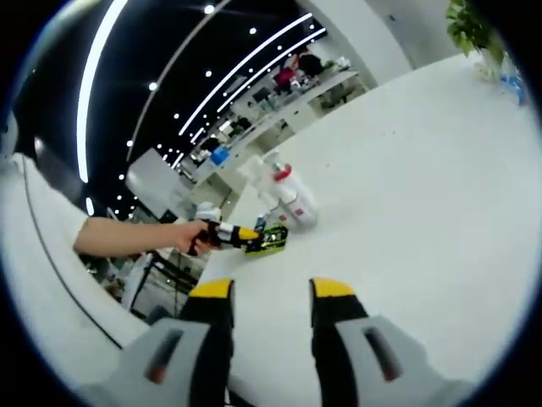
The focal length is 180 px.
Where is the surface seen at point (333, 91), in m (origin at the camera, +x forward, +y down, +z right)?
(2.612, -1.951, 1.092)

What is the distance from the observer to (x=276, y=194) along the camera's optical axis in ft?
1.159

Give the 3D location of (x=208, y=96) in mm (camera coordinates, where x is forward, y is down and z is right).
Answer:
(4254, -3028, -1836)

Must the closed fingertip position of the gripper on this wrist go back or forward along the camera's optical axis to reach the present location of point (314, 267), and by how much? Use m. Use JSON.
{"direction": "forward", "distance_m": 0.160}

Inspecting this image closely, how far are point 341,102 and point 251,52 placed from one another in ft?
9.411

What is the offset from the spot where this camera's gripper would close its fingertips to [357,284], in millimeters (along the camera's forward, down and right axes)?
(82, 62, 109)

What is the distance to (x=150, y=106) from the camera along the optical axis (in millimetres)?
2714

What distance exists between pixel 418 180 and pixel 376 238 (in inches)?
5.53

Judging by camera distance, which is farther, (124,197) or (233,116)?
(233,116)

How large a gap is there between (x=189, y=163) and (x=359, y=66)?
15.742ft

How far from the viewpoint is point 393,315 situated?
0.142 m

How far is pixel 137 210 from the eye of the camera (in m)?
4.026

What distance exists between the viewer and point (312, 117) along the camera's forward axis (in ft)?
6.761

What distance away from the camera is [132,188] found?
375.7 centimetres

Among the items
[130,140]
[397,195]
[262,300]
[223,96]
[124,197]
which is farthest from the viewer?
[223,96]

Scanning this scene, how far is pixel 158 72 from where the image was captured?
1.892 m

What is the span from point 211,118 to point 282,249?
18.512 ft

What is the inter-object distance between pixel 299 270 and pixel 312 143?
57.0 cm

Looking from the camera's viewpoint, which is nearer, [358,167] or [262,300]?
[262,300]

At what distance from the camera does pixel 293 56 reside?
14.125 ft

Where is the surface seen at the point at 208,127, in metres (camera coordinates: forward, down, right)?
(4.957, -2.288, -1.981)

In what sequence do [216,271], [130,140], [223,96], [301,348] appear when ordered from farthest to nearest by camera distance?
1. [223,96]
2. [130,140]
3. [216,271]
4. [301,348]

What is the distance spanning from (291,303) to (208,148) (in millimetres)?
5029

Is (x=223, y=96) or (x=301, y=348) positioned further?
(x=223, y=96)

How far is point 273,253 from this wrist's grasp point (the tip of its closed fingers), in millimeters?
271

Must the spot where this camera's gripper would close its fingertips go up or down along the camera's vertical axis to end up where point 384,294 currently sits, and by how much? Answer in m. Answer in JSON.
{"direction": "down", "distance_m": 0.065}

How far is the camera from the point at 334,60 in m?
3.627
